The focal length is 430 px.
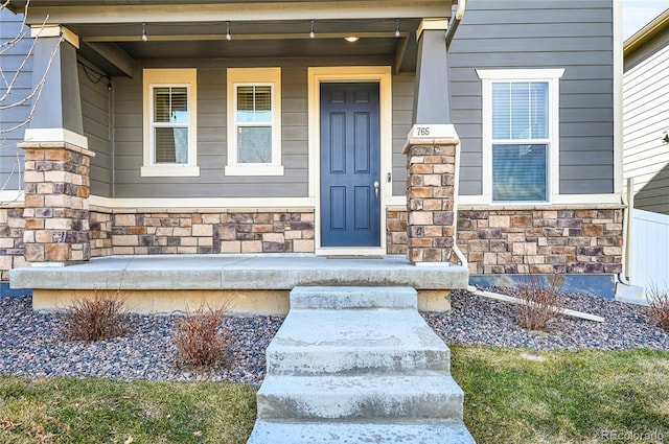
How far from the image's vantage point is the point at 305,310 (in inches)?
140

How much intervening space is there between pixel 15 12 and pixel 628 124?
9200 mm

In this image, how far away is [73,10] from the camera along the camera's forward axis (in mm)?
4133

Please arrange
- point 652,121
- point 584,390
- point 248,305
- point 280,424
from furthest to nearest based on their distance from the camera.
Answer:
point 652,121 > point 248,305 > point 584,390 > point 280,424

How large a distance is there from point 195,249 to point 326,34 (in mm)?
3037

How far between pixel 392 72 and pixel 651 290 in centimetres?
396

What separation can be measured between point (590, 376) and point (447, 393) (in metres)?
1.32

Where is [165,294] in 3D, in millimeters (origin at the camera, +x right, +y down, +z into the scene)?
(-1616, 690, 4113)

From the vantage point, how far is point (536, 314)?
3.84 meters

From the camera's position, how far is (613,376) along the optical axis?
9.84ft

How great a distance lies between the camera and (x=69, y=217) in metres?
4.21

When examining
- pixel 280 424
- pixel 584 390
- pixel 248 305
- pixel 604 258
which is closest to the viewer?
pixel 280 424

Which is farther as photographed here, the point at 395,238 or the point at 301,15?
the point at 395,238

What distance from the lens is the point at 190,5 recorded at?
414cm

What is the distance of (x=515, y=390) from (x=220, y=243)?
3887mm

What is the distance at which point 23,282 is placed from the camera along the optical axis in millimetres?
3992

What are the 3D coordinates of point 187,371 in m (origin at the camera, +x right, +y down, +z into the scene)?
(-1.01, 1.03, 2.96)

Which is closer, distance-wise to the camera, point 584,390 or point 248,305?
point 584,390

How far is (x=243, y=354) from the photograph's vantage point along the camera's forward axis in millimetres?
3211

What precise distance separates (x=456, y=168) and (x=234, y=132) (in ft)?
9.51

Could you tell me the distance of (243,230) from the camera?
5.54m

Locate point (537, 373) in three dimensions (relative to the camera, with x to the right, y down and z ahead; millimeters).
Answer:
(1428, 1064, 3018)
